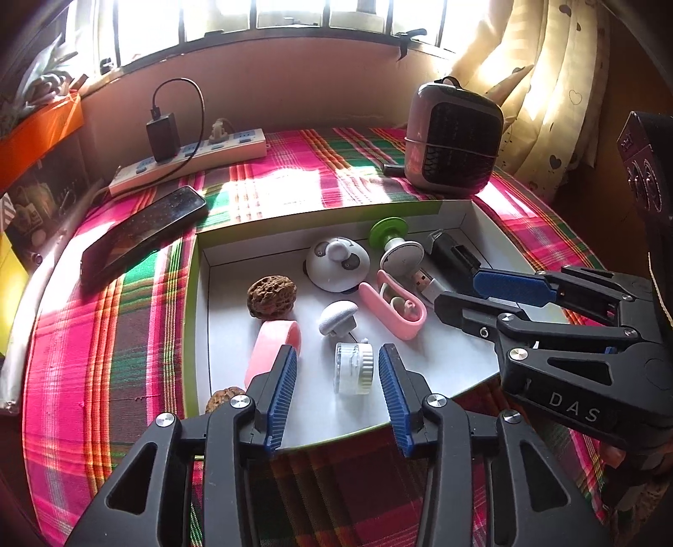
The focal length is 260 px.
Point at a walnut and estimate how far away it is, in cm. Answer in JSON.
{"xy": [272, 297], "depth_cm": 14.4}
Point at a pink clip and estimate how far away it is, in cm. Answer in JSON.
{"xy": [405, 327], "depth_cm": 15.0}
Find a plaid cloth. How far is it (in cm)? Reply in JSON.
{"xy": [353, 475], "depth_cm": 10.7}
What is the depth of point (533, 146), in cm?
50.0
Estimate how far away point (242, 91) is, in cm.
35.9
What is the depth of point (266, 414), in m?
0.07
